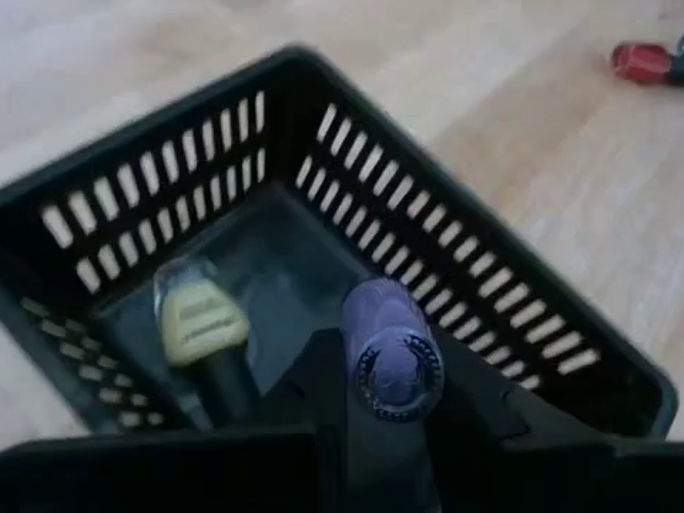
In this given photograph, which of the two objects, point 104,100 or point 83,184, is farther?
point 104,100

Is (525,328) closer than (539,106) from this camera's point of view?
Yes

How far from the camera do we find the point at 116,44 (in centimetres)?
19.2

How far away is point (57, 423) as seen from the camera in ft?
0.420

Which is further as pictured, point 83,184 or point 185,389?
point 185,389

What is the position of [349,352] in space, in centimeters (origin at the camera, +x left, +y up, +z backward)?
(-0.1, -1.8, -8.6)

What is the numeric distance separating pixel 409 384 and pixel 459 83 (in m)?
0.202

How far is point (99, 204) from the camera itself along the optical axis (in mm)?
119

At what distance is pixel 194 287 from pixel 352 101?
0.238ft

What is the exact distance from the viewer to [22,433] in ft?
0.409

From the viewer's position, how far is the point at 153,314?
14.8 centimetres

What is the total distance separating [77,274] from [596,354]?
0.146 meters

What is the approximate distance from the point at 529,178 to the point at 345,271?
0.113 m

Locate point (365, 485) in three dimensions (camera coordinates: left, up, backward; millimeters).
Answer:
(-7, -73, -146)

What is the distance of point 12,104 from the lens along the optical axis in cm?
16.7

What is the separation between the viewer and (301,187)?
0.174 m

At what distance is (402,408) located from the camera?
0.081 metres

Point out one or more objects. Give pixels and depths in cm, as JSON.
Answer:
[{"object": "purple bottle", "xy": [394, 368], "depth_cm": 8.2}]
